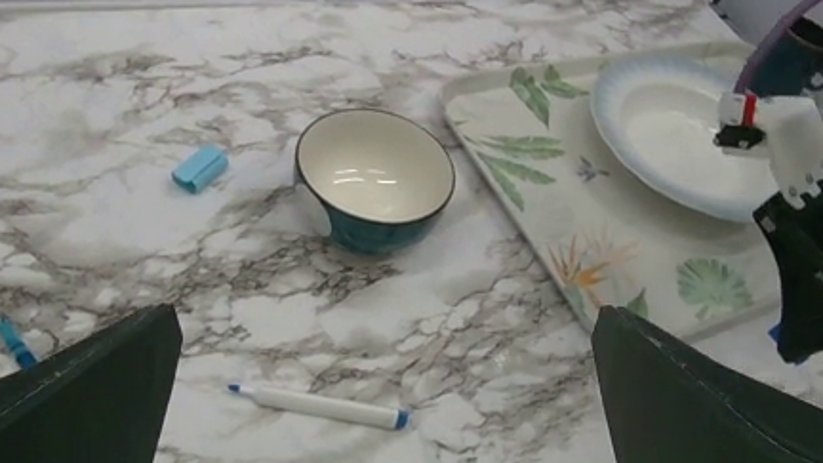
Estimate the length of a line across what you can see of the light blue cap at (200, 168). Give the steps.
Physical span: about 4.4 cm
Opposite edges: (179, 186), (224, 150)
Span in pixels = sqrt((224 - 179)^2 + (186 - 150)^2) = 58 px
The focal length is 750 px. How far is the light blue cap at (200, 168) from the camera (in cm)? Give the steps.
Distance = focal length * physical span / span in pixels = 750 * 4.4 / 58 = 56.9 cm
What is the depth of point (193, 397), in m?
0.45
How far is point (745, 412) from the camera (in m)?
0.09
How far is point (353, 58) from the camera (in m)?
0.70
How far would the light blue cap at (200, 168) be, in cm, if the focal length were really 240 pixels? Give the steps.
Distance = focal length * physical span / span in pixels = 240 * 4.4 / 58 = 18.2 cm
